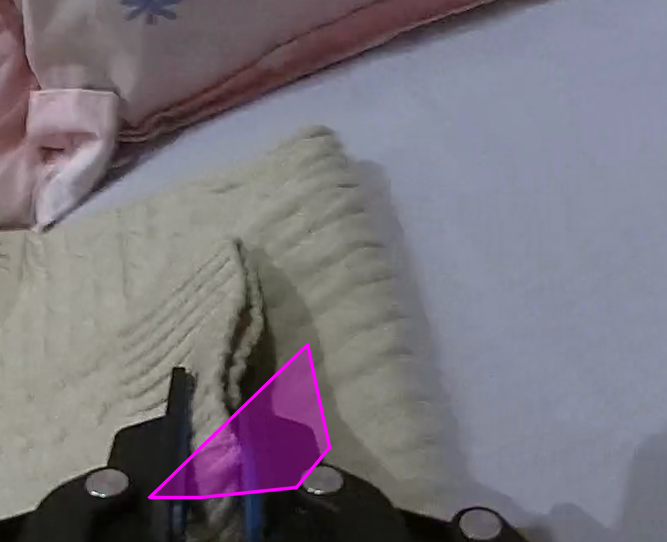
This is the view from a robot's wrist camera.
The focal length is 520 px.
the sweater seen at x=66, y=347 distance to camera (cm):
19.4
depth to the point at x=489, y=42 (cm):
22.3
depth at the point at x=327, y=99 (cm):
23.5
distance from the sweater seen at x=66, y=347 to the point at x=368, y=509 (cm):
16.7
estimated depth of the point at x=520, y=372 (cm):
14.6
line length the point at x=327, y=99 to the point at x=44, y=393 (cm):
18.3
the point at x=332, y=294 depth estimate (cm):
16.4
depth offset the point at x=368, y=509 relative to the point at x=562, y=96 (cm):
-11.8
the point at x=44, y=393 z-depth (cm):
18.4
